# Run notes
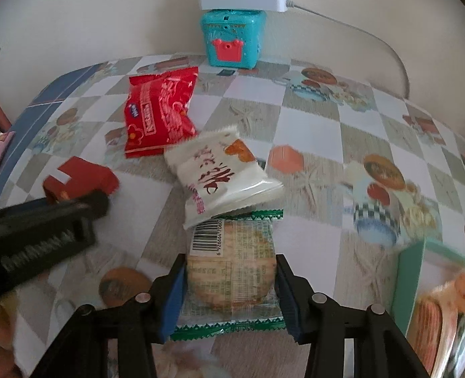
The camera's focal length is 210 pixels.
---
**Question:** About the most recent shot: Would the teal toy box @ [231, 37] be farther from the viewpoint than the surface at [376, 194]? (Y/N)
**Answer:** Y.

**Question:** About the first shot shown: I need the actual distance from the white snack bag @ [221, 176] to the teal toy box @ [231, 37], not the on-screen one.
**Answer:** 0.210m.

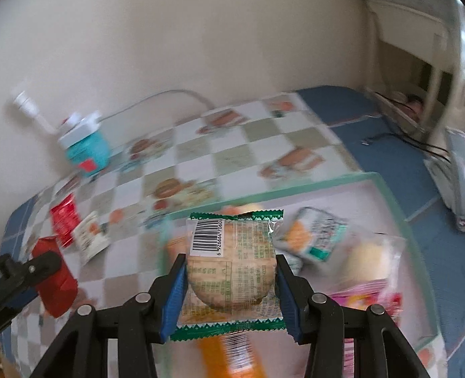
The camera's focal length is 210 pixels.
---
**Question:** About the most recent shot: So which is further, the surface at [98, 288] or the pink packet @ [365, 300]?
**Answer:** The surface at [98, 288].

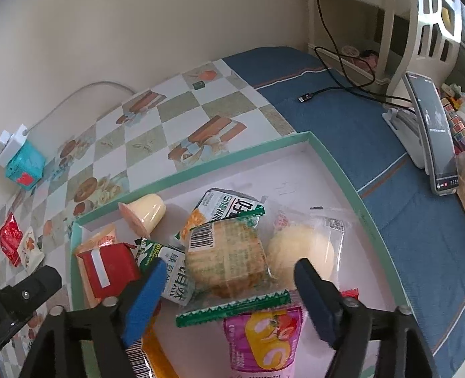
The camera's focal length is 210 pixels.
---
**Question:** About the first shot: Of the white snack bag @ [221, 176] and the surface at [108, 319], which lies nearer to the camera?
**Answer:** The surface at [108, 319].

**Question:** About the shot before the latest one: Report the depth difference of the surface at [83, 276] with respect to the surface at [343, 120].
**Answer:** -0.110m.

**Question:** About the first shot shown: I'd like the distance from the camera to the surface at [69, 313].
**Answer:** 0.100m.

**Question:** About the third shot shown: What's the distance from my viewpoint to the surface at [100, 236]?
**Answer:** 0.175m.

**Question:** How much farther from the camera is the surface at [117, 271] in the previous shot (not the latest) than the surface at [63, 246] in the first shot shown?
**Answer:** 0.186m.

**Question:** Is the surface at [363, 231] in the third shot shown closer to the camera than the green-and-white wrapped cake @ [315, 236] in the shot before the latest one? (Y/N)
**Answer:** Y.

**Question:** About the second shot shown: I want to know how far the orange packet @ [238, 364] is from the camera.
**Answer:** 0.122m.

